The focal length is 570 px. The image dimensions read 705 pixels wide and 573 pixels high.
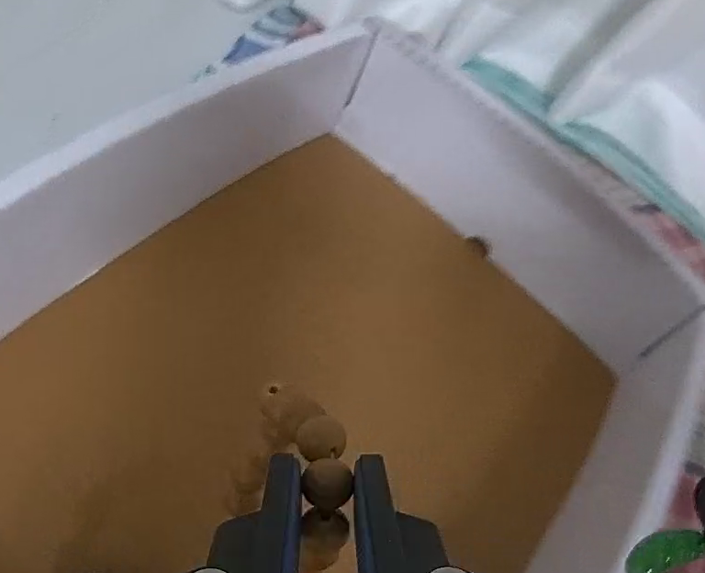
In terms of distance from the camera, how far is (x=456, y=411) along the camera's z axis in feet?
1.075

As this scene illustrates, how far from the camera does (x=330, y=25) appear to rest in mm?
503

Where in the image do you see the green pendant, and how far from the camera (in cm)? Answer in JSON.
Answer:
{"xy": [666, 551], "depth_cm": 12.6}

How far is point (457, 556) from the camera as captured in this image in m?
0.277

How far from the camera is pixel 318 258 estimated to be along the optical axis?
35.8 cm

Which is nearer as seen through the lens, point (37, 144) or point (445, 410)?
point (445, 410)

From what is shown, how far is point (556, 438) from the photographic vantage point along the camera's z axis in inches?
13.37

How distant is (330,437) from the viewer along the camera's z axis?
5.01 inches

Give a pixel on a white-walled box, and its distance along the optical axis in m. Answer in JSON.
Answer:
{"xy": [5, 290], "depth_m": 0.240}

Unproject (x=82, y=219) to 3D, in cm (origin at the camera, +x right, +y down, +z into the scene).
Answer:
(-13.4, -3.5, 25.8)

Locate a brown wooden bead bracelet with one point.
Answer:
[324,444]

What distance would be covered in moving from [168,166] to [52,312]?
0.102m

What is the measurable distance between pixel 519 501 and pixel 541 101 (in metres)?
0.411

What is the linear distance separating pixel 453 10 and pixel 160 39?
0.276 m

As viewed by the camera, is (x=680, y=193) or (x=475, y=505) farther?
(x=680, y=193)

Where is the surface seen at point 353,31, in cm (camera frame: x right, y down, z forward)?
(0.3, -17.1, 35.3)

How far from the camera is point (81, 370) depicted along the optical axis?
0.269 m

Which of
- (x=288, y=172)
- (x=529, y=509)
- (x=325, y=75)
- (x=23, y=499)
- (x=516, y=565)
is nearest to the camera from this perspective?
(x=23, y=499)

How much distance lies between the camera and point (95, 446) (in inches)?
9.87

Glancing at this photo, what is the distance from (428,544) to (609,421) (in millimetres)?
314
